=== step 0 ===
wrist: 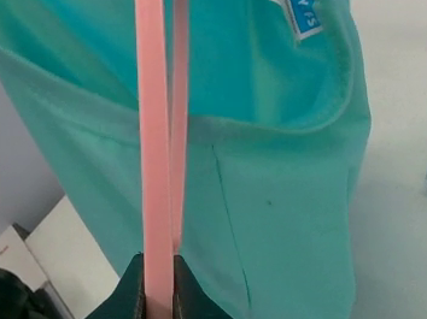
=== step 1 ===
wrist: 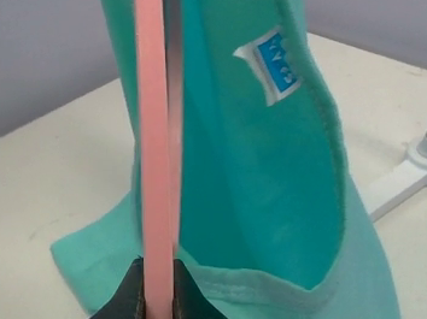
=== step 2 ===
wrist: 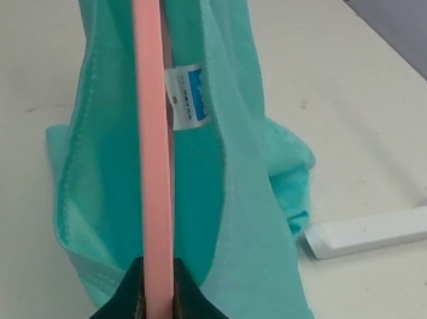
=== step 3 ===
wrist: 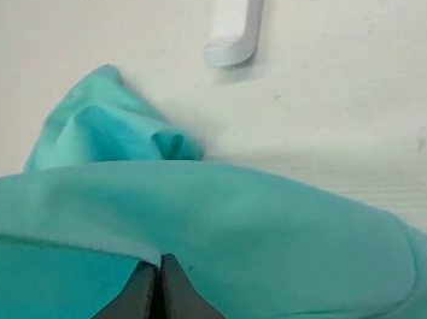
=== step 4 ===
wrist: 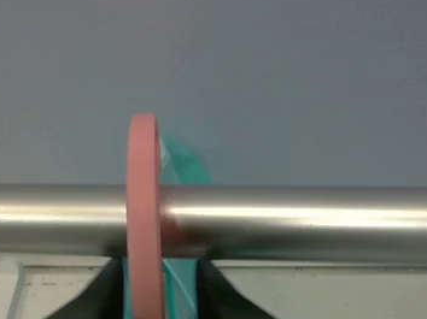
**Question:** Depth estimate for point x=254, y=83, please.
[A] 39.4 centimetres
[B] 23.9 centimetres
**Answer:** A

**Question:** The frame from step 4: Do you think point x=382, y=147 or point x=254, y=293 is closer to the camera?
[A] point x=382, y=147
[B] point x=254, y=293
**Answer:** A

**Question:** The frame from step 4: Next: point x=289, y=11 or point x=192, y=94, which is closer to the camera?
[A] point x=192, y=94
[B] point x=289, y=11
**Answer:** B

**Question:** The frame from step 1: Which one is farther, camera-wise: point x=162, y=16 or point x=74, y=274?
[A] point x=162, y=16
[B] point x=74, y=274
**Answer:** B

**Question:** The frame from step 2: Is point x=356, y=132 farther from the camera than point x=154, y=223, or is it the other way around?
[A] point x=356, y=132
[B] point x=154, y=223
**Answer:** A

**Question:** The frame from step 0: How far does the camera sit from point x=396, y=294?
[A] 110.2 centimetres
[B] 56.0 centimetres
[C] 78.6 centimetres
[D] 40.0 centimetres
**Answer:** D

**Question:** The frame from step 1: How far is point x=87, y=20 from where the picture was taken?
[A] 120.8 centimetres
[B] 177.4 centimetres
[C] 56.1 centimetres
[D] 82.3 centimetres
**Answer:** D

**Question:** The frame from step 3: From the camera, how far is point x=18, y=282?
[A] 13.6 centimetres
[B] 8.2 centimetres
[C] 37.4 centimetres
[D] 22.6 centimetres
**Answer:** A

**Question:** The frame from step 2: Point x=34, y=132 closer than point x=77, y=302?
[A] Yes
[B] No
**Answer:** B

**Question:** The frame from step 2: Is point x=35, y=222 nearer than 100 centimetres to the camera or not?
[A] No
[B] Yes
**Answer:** B

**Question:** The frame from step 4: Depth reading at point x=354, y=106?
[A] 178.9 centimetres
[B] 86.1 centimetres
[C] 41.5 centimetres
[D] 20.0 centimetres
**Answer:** C

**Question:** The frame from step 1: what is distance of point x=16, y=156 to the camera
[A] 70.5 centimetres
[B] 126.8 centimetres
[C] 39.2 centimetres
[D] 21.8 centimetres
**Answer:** A

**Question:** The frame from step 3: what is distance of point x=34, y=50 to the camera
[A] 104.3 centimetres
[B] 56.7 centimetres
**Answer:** B

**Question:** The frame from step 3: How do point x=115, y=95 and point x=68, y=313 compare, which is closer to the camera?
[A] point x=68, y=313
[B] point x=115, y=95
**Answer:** A

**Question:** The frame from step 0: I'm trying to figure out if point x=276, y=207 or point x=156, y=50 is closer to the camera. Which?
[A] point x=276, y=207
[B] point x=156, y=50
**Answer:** B

